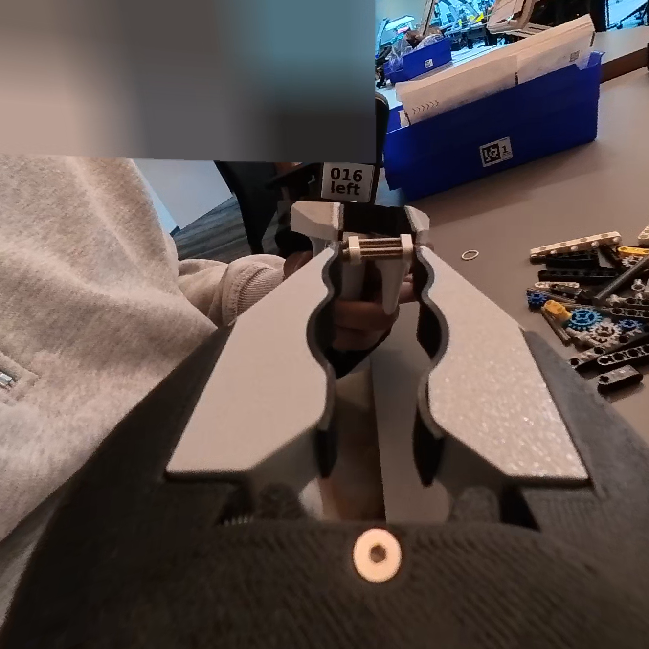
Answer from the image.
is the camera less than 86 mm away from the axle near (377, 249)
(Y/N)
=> N
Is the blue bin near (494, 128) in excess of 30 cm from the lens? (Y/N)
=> Y
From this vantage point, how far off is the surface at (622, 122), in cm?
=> Along the camera's viewing axis, the surface at (622, 122) is 45.7 cm out.
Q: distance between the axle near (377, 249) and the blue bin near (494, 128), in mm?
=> Straight-line distance, the axle near (377, 249) to the blue bin near (494, 128): 431 mm.
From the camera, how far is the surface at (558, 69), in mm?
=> The distance from the camera to the surface at (558, 69) is 407 mm.
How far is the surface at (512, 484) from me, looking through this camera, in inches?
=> The range from the camera to the surface at (512, 484) is 2.4 in.
